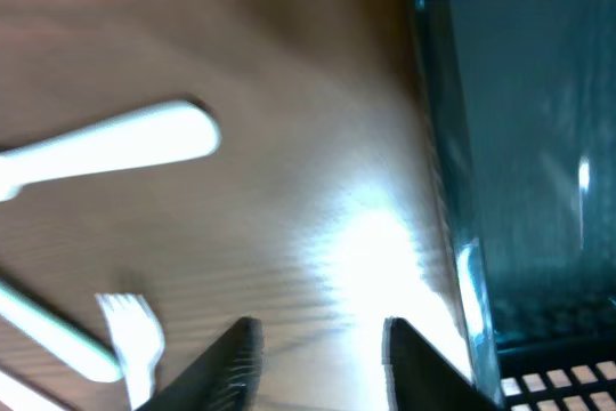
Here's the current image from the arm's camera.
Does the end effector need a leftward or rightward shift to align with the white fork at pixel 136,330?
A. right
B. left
B.
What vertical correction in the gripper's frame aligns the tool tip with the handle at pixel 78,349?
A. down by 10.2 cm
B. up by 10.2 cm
A.
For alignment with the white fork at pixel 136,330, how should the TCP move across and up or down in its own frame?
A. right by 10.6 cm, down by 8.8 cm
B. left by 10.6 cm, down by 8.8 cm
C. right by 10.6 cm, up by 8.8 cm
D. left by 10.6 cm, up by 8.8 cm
B.
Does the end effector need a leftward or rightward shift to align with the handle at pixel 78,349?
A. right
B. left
B.
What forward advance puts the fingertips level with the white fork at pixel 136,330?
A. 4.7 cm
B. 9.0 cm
B.
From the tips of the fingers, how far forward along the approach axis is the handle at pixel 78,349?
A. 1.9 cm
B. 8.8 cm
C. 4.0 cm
B.
